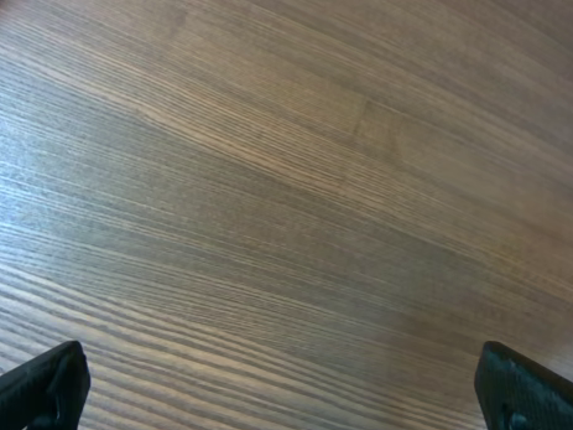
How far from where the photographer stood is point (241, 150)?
11.92 inches

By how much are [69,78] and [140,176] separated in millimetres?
82

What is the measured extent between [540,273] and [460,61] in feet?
0.714

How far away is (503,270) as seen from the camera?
359mm

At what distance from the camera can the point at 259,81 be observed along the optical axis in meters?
0.320

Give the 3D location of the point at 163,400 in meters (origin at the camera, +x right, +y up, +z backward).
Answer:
(-0.077, -0.117, -0.250)

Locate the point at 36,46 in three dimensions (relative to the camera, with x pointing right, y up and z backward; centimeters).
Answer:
(-17.0, 11.4, -27.1)

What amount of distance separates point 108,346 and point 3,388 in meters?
0.195

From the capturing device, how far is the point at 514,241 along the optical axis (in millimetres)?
371

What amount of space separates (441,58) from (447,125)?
0.070 metres

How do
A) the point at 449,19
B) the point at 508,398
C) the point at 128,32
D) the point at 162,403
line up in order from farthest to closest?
the point at 449,19, the point at 128,32, the point at 162,403, the point at 508,398

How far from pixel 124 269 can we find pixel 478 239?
0.293 meters

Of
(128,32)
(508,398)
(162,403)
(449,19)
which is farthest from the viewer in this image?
(449,19)

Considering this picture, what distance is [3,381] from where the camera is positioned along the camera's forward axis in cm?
7.1

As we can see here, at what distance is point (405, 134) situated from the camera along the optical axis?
0.356 meters

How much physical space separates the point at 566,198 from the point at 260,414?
1.194ft

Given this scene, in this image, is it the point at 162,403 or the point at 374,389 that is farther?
the point at 374,389

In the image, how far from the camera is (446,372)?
0.319 meters

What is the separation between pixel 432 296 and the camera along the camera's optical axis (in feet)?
1.080

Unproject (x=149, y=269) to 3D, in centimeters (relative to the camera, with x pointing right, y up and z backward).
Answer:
(-9.0, -3.6, -26.3)

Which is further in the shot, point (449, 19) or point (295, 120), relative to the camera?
point (449, 19)

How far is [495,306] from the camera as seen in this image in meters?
0.348
